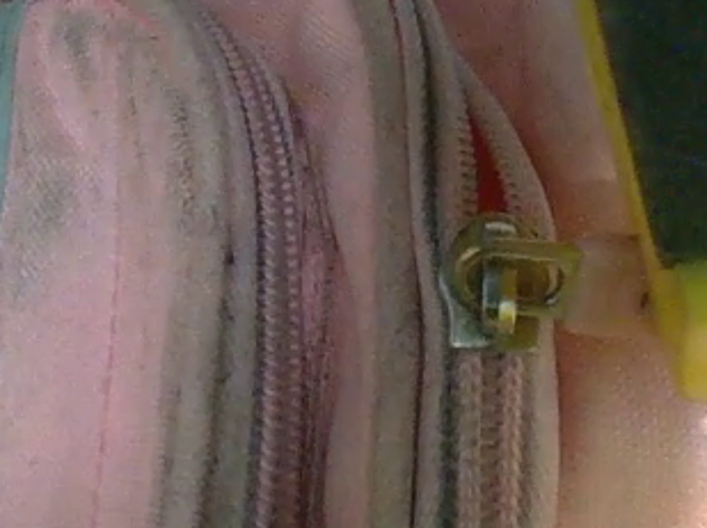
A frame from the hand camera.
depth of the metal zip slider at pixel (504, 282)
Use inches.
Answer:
approximately 3.2 inches
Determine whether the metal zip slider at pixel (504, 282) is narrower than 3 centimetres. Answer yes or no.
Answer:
yes
